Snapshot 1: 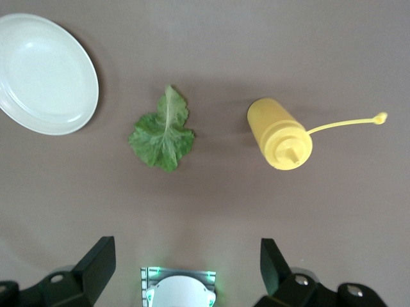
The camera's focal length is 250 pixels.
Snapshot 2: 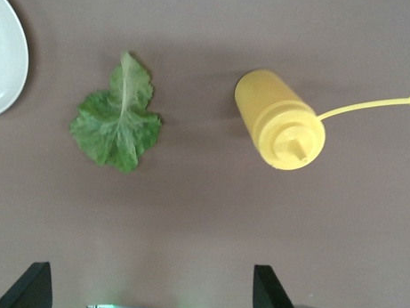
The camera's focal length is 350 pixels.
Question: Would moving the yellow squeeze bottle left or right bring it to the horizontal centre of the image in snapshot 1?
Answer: Left.

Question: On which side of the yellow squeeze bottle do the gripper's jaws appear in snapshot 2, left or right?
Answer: Left.

